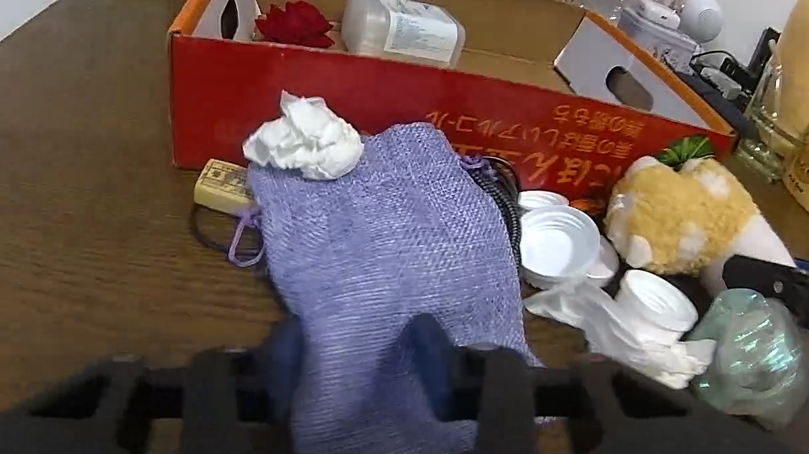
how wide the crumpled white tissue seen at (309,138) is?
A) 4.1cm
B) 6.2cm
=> A)
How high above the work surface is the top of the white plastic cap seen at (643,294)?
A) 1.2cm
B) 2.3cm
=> B)
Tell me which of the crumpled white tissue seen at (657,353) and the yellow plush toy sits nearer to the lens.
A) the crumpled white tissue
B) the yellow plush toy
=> A)
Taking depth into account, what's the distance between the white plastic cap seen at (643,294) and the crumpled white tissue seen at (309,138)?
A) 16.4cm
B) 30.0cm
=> A)
